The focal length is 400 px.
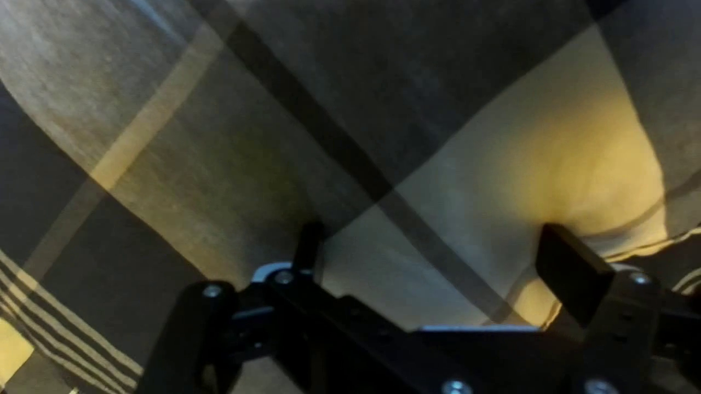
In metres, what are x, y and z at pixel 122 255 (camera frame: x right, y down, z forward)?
(-0.093, 0.023, 0.162)

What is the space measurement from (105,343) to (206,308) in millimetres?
123

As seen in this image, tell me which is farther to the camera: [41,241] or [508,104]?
[41,241]

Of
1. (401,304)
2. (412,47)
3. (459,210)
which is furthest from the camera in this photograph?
(401,304)

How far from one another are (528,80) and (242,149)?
0.09m

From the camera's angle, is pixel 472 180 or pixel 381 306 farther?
pixel 381 306

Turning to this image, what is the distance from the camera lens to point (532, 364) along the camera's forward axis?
8.5cm

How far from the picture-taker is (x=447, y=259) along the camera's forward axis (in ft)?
0.47

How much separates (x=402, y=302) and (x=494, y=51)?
9.4 cm

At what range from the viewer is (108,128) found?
0.14 meters

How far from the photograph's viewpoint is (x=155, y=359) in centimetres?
8.5

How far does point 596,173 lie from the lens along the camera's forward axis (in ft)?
0.43

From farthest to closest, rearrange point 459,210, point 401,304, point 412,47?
point 401,304 > point 459,210 > point 412,47

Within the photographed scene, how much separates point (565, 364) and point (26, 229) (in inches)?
7.59

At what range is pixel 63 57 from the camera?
5.31 inches

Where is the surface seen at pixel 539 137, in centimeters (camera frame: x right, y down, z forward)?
(5.7, -1.9, 12.4)

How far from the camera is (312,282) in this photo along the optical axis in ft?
0.38

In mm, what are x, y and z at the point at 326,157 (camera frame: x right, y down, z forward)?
(-9, -13, 131)

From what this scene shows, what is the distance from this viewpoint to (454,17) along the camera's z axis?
4.27 inches

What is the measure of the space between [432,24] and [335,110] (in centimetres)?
3.7

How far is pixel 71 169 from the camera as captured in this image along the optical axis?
0.483ft

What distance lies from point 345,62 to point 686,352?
0.13m
